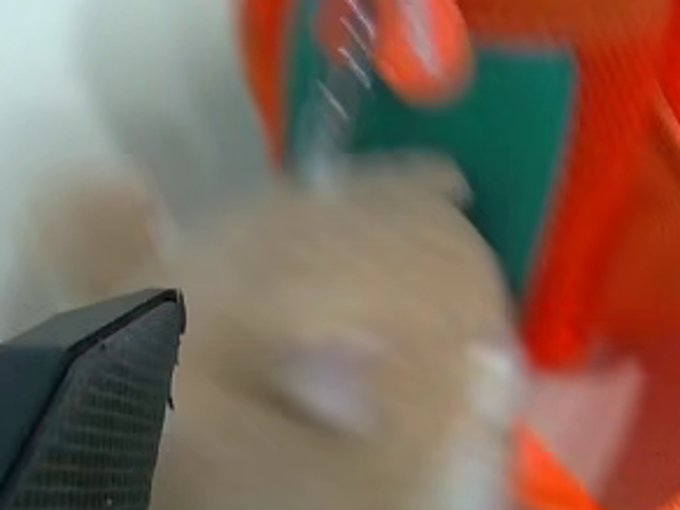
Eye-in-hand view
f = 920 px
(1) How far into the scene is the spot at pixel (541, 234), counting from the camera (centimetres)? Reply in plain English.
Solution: Measured from the camera, the spot at pixel (541, 234) is 16.3cm away.
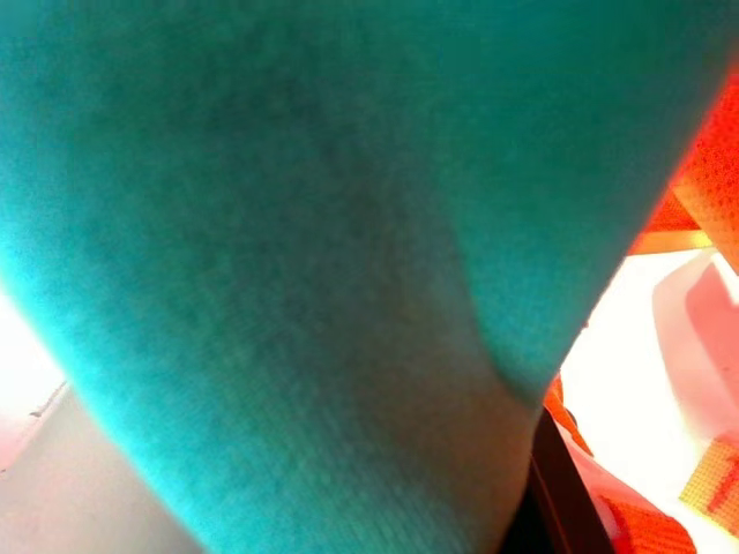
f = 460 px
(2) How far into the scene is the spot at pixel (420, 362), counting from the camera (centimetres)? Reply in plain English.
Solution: Measured from the camera, the spot at pixel (420, 362) is 5.8cm away.
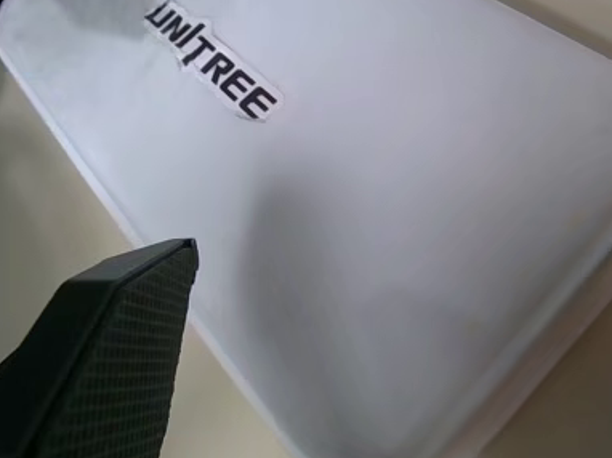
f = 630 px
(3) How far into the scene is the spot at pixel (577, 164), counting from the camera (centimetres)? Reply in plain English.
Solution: Measured from the camera, the spot at pixel (577, 164) is 9.0cm away.
